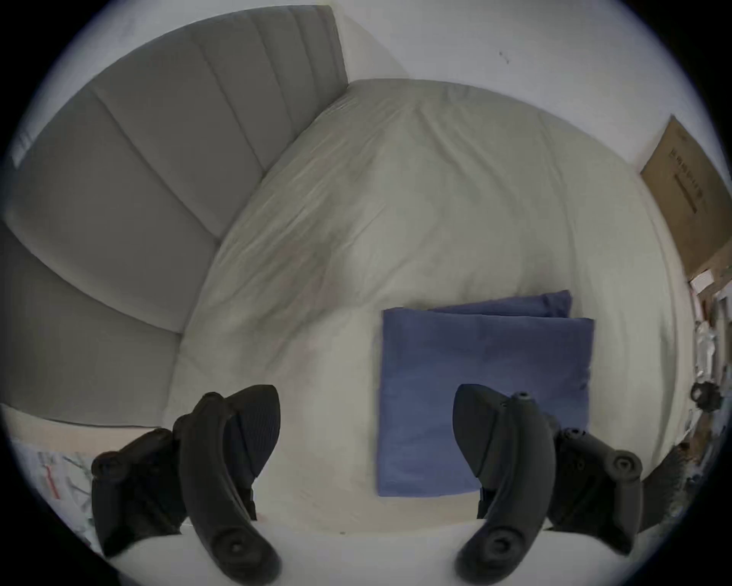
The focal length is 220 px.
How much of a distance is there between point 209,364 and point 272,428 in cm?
20.4

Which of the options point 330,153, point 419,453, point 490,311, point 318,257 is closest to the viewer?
point 419,453

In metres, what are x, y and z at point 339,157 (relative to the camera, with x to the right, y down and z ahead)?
(-0.045, -0.231, 0.319)

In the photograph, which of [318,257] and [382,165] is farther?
[382,165]

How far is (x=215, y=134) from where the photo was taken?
0.686 ft

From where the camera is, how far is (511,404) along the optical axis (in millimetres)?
63

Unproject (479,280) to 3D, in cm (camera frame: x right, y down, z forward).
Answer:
(12.5, -1.4, 21.9)

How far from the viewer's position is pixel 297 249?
254 mm

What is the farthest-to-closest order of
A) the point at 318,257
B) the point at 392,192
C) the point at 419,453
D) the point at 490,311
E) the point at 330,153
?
the point at 330,153 > the point at 392,192 > the point at 318,257 > the point at 490,311 > the point at 419,453

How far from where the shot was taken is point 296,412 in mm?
199

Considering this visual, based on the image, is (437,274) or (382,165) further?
(382,165)

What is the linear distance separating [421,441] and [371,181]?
32.9 centimetres

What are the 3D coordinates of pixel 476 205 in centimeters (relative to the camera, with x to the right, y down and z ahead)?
(15.2, -12.3, 25.8)

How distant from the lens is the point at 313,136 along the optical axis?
363 millimetres

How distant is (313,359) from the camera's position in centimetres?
21.5

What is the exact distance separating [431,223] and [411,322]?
0.13 m

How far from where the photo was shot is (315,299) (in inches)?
9.15

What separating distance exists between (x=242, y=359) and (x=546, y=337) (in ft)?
1.14

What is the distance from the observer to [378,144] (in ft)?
1.07

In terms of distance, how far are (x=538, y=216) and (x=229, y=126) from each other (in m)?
0.49

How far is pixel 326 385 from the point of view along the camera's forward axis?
0.677ft

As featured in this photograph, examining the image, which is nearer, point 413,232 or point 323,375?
point 323,375
